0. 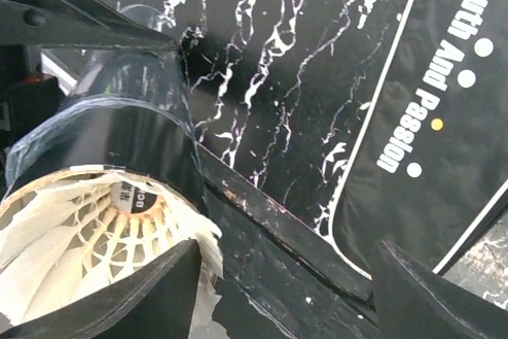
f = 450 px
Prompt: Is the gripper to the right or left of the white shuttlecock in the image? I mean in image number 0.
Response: right

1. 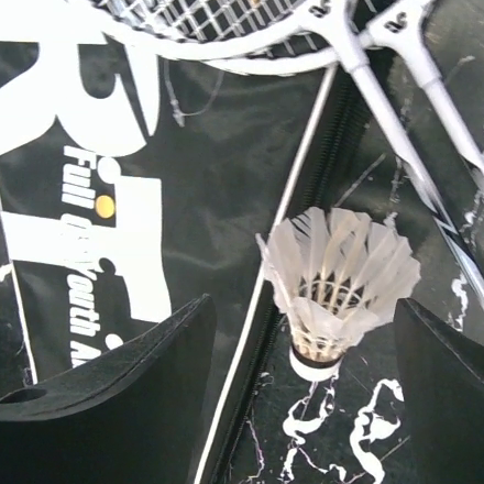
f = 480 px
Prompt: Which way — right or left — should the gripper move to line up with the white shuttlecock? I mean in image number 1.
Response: right

